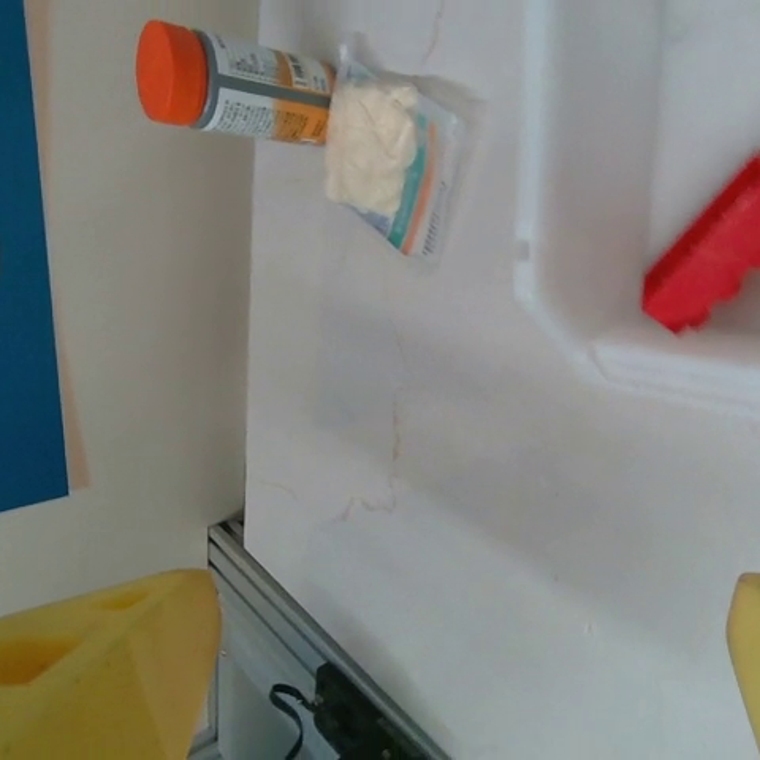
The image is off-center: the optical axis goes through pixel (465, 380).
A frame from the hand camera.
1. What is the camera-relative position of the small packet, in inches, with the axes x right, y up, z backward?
(-1.8, 5.3, -14.3)
